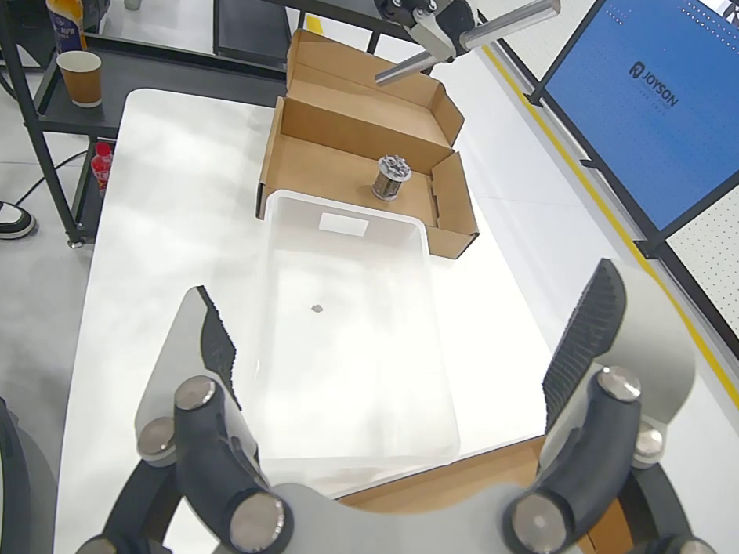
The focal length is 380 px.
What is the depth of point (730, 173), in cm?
161.8
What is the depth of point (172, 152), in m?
0.501
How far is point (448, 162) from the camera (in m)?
0.658
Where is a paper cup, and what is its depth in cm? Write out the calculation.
Pixel: (79, 66)
Edges: (79, 51), (79, 106)
Size in pixels = 106 - 51 = 55 px
True size ≈ 10.3 cm
Distance from the camera = focal length × true size / size in pixels = 380 × 10.3 / 55 = 71.2 cm
